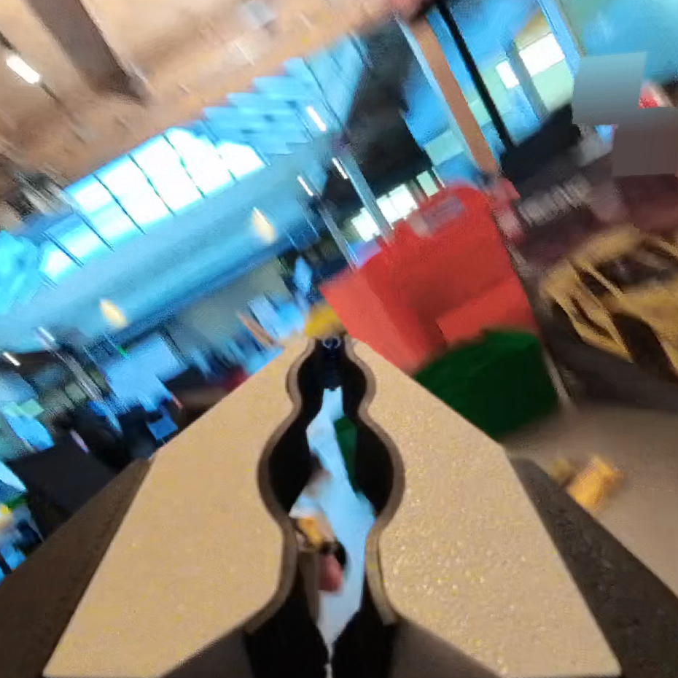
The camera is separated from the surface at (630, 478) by 499 mm.
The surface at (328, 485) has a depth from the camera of 965 mm.
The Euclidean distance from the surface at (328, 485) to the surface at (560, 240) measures 552 mm.
